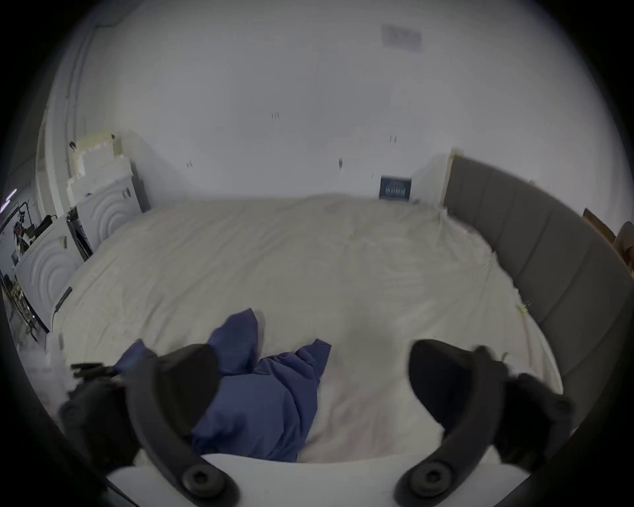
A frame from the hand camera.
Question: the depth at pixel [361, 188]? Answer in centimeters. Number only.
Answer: 96.6

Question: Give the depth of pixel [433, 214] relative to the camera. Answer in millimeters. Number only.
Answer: 714

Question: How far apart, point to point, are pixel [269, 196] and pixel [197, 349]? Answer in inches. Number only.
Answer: 42.8

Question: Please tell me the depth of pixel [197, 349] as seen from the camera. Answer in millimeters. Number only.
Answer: 70

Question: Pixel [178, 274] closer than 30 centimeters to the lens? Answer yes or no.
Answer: No.

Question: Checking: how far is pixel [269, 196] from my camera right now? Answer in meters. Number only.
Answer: 1.058

